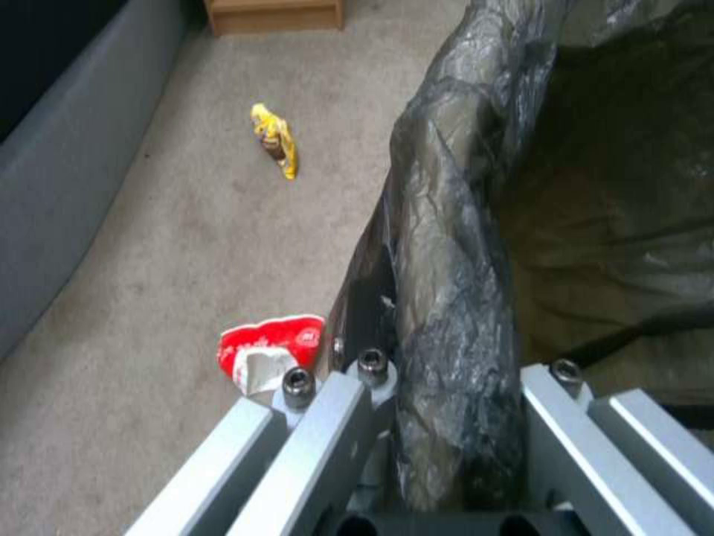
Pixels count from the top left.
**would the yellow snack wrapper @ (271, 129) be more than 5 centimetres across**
Yes

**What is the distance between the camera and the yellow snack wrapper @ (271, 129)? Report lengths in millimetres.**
Roughly 763 millimetres from the viewpoint.

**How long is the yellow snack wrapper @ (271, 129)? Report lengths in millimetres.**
164 millimetres end to end.

